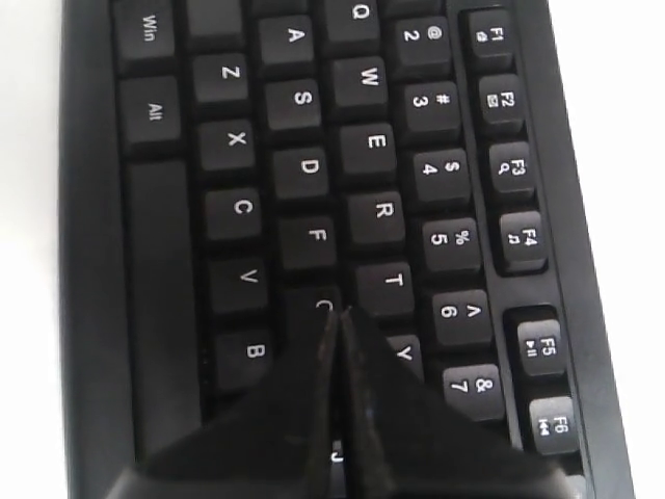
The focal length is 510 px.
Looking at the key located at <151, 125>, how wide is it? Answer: Somewhere near 0.016 m.
